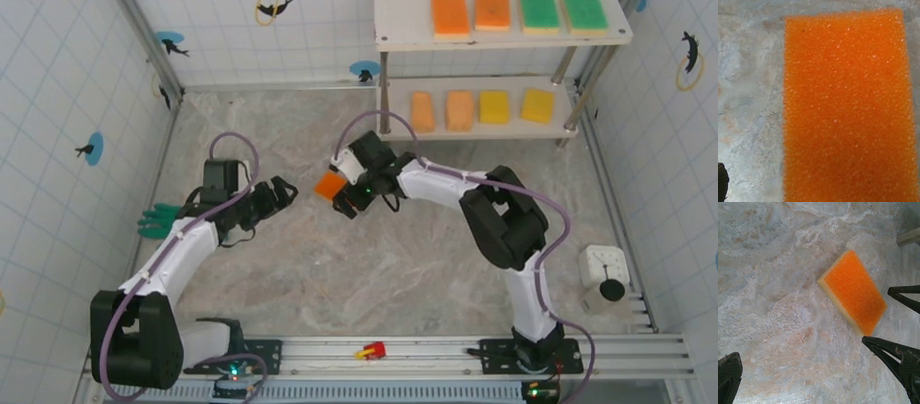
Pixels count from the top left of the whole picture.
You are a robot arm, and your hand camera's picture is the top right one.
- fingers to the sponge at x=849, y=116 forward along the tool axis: 3 cm.
